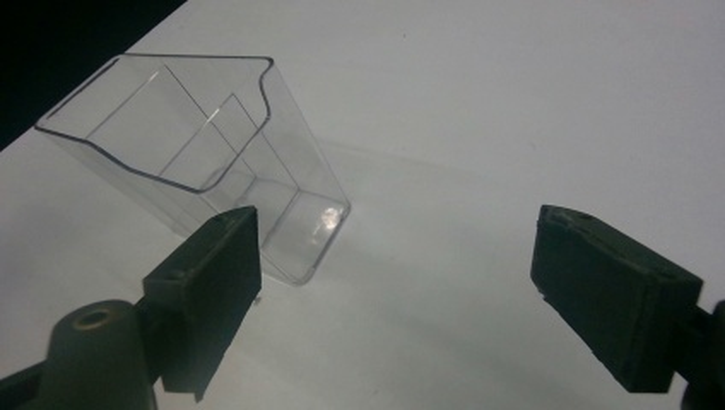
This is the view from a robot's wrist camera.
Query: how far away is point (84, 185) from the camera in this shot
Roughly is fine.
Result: 34 centimetres
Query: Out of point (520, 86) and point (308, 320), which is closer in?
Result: point (308, 320)
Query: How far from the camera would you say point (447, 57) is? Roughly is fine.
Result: 28 centimetres
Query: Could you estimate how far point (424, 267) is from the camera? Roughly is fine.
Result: 19 centimetres
